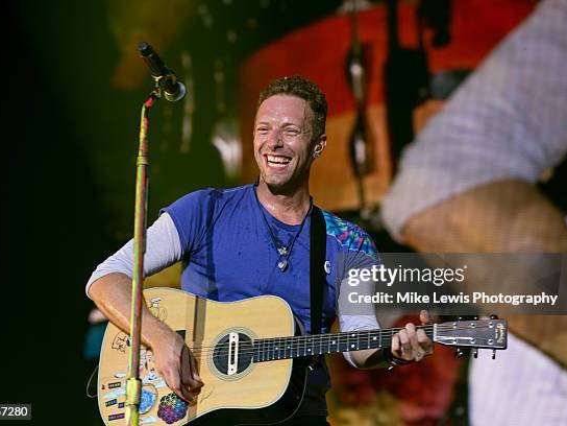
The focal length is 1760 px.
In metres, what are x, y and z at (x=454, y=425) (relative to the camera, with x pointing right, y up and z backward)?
(0.88, -1.08, -8.99)

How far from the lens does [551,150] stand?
9098 millimetres

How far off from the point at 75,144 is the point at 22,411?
1584 millimetres

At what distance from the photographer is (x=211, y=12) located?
10.1 m

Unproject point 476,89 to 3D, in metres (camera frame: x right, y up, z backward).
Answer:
(1.02, 0.65, -9.31)

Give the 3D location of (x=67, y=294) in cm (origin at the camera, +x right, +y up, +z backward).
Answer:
(-121, -46, -988)

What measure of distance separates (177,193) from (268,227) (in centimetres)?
277

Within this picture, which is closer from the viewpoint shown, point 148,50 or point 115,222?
point 148,50

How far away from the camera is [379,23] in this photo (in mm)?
9642

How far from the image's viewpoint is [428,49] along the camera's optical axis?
9.52m

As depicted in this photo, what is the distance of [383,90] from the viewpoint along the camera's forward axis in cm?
958

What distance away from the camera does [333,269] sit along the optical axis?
22.9 feet

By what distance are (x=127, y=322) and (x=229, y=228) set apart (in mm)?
733

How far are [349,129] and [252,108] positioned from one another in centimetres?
59

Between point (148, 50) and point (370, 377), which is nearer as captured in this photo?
point (148, 50)

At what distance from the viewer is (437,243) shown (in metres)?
9.19

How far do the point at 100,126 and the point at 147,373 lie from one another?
11.8ft

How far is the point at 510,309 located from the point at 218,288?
2.30 meters

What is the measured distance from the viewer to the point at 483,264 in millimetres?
8917

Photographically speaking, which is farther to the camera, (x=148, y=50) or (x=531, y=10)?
(x=531, y=10)

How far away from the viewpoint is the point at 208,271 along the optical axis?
6972 millimetres
